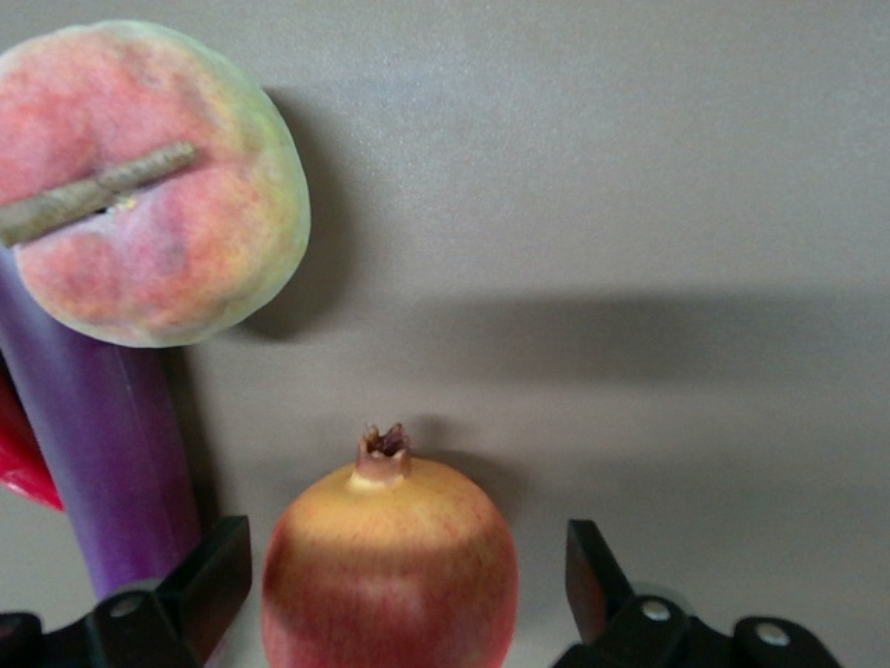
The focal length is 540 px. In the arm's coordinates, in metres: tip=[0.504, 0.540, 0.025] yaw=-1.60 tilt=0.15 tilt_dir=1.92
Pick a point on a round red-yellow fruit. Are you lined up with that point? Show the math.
Round red-yellow fruit: pixel (391, 571)
Spot straight below the gripper: (413, 532)
Gap right in the picture ≈ 0.002 m
Gap up in the picture ≈ 0.008 m, after correcting for the viewing angle (in raw pixels, the point is below the landing spot)
Picture right, in the arm's axes = (cos(yaw), sin(yaw)) = (cos(-1.60), sin(-1.60)) = (-0.029, -1.000)
Picture up, in the arm's axes = (-sin(yaw), cos(yaw)) = (1.000, -0.029)
Move = gap right × picture right + gap up × picture up = 0.002 × (-0.029, -1.000) + 0.008 × (1.000, -0.029) = (0.008, -0.002) m
Goal = tip + move = (0.504, 0.540) + (0.008, -0.002) = (0.512, 0.538) m
Distance to move = √(0.008² + (-0.002)²) = 0.008 m
Lined up (within 0.02 m)? 0.008 < 0.02, so yes
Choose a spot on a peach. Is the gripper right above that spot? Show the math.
Peach: pixel (171, 265)
Spot straight below the gripper: (413, 532)
Gap right in the picture ≈ -0.047 m
Gap up in the picture ≈ 0.083 m
Picture right, in the arm's axes = (cos(yaw), sin(yaw)) = (cos(-1.60), sin(-1.60)) = (-0.029, -1.000)
Picture up, in the arm's axes = (-sin(yaw), cos(yaw)) = (1.000, -0.029)
Move = gap right × picture right + gap up × picture up = -0.047 × (-0.029, -1.000) + 0.083 × (1.000, -0.029) = (0.084, 0.045) m
Goal = tip + move = (0.504, 0.540) + (0.084, 0.045) = (0.588, 0.585) m
Distance to move = √(0.084² + 0.045²) = 0.095 m
Lined up (within 0.02 m)? 0.095 ≥ 0.02, so no
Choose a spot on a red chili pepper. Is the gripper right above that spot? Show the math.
Red chili pepper: pixel (25, 476)
Spot straight below the gripper: (413, 532)
Gap right in the picture ≈ -0.149 m
Gap up in the picture ≈ 0.004 m
Picture right, in the arm's axes = (cos(yaw), sin(yaw)) = (cos(-1.60), sin(-1.60)) = (-0.029, -1.000)
Picture up, in the arm's axes = (-sin(yaw), cos(yaw)) = (1.000, -0.029)
Move = gap right × picture right + gap up × picture up = -0.149 × (-0.029, -1.000) + 0.004 × (1.000, -0.029) = (0.008, 0.149) m
Goal = tip + move = (0.504, 0.540) + (0.008, 0.149) = (0.512, 0.689) m
Distance to move = √(0.008² + 0.149²) = 0.149 m
Lined up (within 0.02 m)? 0.149 ≥ 0.02, so no
